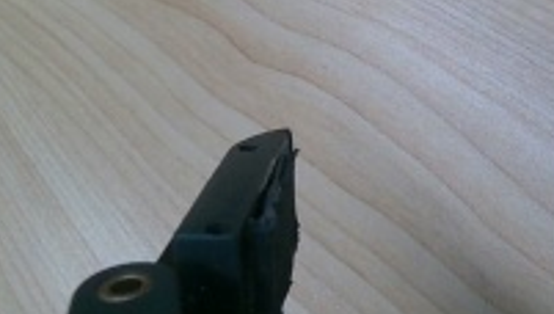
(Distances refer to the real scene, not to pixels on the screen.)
Distance of point [163, 78] relative to point [4, 17]?
Answer: about 79 mm
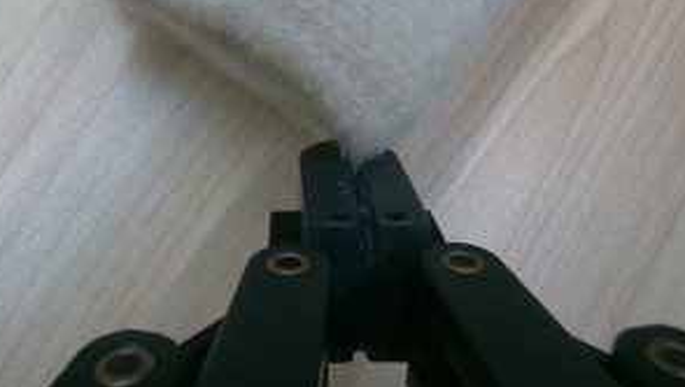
Distance of point [611, 131] relative to point [5, 129]?
Answer: about 140 mm
